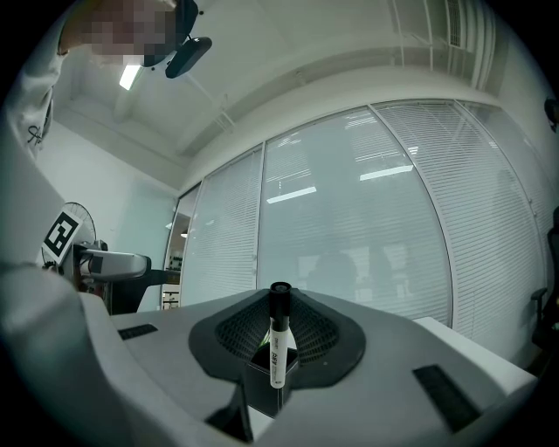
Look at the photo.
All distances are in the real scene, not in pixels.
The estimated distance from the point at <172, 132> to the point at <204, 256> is 253.8 cm.
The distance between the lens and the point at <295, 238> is 77.0 cm.
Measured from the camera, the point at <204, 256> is 113.9 cm away.
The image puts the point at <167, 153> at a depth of 201.7 cm.
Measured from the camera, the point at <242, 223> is 102.3 cm away.
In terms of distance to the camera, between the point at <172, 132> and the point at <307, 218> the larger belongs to the point at <172, 132>.
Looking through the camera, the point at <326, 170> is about 80.9 cm away.
